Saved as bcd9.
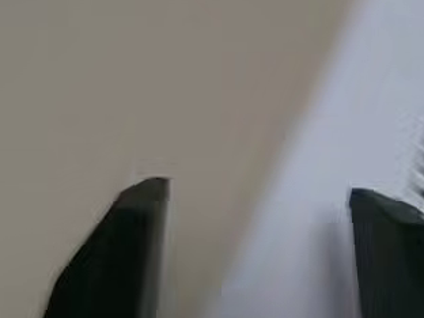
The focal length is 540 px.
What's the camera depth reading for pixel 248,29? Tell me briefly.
Estimated at 8.2 inches.

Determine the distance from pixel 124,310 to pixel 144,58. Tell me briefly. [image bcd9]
Approximately 5.6 inches.

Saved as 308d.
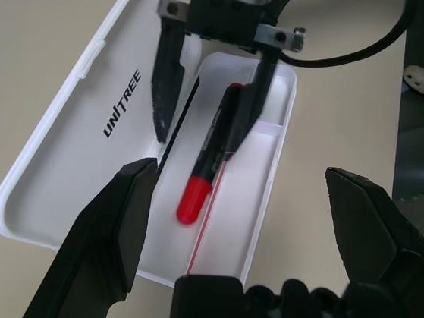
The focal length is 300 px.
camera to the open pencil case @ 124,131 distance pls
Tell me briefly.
Roughly 8.2 inches from the viewpoint.

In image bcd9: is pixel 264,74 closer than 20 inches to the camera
yes

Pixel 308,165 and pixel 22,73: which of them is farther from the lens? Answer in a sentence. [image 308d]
Pixel 22,73 is the farther one.

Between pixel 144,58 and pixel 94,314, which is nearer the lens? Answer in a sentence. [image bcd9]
It's pixel 94,314.

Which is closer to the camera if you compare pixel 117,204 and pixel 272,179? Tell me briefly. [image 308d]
Should be pixel 117,204.

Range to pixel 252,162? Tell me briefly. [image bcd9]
About 6.8 inches.

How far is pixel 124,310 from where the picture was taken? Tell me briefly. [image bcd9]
3.1 inches or so.

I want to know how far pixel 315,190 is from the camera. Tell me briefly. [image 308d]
Maybe 9.0 inches.

